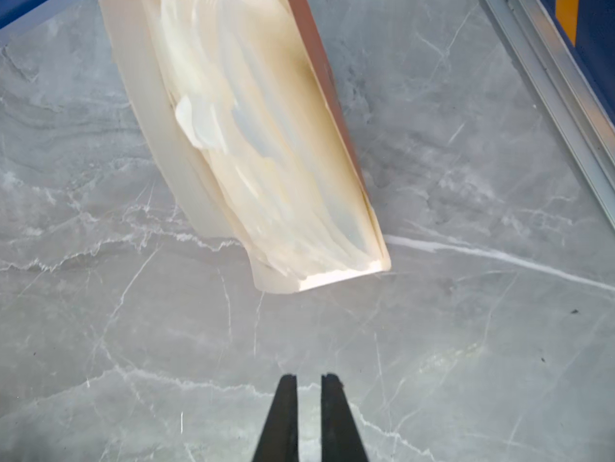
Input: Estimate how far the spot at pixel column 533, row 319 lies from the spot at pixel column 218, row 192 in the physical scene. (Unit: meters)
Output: 0.185 meters.
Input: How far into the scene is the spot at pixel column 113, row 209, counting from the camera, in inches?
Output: 9.1 inches.
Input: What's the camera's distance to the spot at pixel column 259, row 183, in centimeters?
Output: 12.3 centimeters.
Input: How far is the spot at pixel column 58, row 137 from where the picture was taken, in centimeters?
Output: 24.1 centimeters.
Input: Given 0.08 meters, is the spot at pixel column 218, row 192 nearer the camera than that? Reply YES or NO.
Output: NO.
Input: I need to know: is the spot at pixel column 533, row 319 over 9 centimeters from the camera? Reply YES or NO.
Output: YES.
